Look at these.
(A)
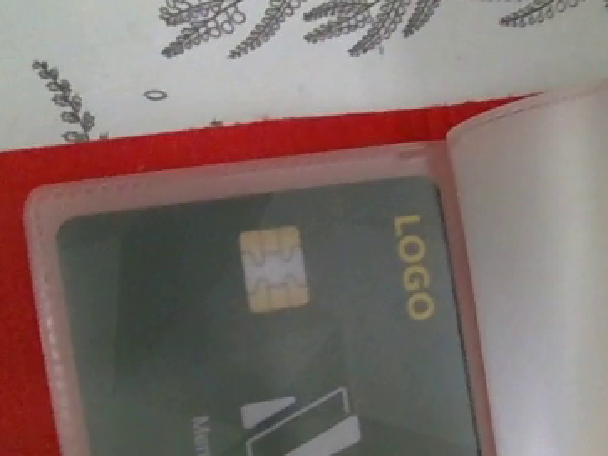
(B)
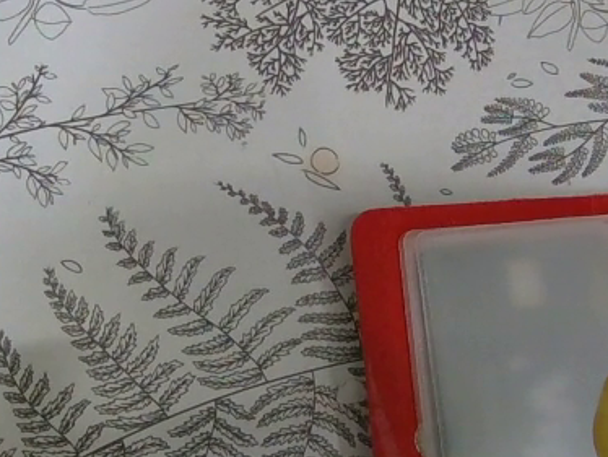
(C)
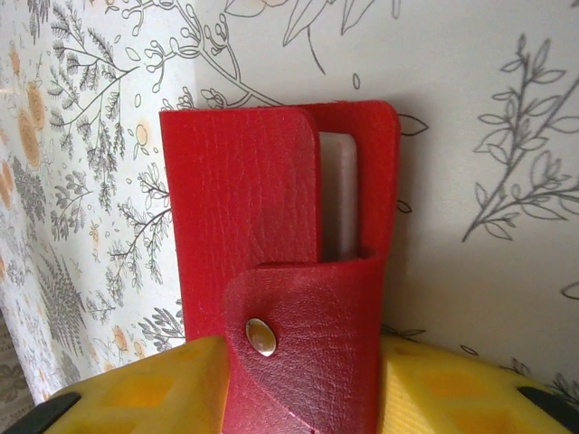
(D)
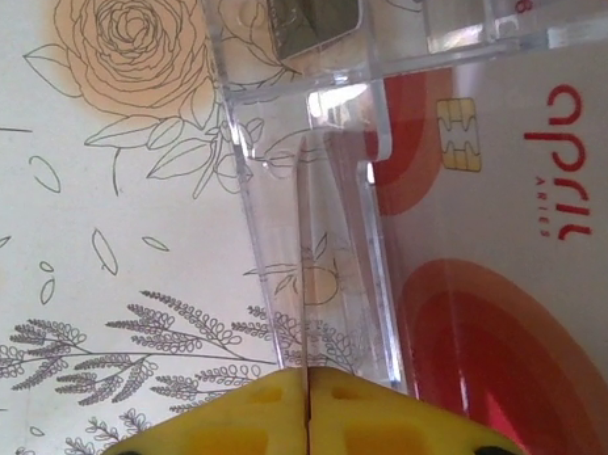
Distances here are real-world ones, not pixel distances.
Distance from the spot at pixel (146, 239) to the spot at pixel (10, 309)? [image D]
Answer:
About 43 millimetres, straight-line.
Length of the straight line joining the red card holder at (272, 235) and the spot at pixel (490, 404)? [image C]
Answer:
Estimated: 51 millimetres.
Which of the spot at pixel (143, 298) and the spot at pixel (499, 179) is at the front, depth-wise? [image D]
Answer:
Closer: the spot at pixel (499, 179)
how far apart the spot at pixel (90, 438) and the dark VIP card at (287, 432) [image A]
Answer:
About 27 millimetres apart.
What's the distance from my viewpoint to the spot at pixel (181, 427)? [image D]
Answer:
Maybe 71 millimetres.
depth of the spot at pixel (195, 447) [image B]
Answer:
Somewhere near 152 millimetres.
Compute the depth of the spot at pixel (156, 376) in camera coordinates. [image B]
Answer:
Maybe 152 millimetres.
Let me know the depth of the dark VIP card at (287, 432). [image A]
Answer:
It's roughly 86 millimetres from the lens.
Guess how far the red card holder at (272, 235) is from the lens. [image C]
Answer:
Approximately 80 millimetres.
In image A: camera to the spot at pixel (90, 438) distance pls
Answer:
85 millimetres, roughly.
